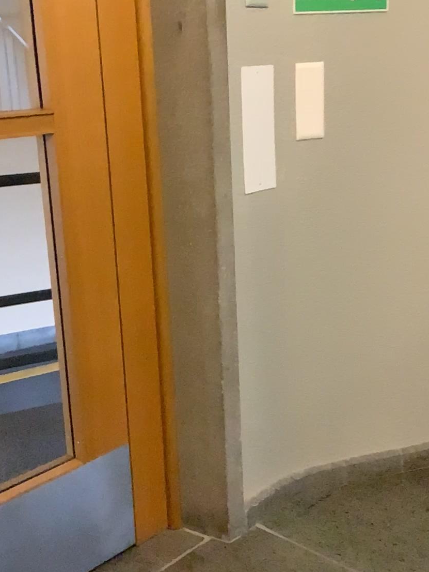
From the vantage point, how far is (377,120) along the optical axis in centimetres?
238

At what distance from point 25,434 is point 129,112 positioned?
56.0 inches

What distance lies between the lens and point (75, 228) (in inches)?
78.3

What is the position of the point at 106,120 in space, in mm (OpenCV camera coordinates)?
(-270, -412, 2045)

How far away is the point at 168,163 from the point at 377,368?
3.22 ft

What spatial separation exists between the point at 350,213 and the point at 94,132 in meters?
0.83

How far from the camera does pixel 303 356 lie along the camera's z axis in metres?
2.48

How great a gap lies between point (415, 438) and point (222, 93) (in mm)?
1337

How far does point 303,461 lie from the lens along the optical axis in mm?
2576

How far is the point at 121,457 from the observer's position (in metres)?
2.26

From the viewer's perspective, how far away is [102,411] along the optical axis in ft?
7.23

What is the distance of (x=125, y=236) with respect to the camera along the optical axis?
7.03 feet

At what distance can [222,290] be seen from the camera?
2171 mm

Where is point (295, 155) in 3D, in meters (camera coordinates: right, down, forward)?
(0.23, -0.37, 2.30)

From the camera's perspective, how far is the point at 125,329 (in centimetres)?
220

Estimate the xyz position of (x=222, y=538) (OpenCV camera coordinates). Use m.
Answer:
(0.02, 0.72, 2.36)
